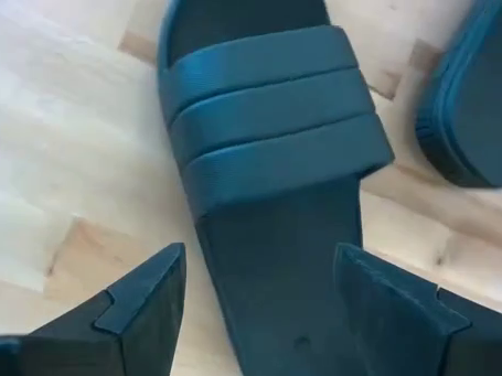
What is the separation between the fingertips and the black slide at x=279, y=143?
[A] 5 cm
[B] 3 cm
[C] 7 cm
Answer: C
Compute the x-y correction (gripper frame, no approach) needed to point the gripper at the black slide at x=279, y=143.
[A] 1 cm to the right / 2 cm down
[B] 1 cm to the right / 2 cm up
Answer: B
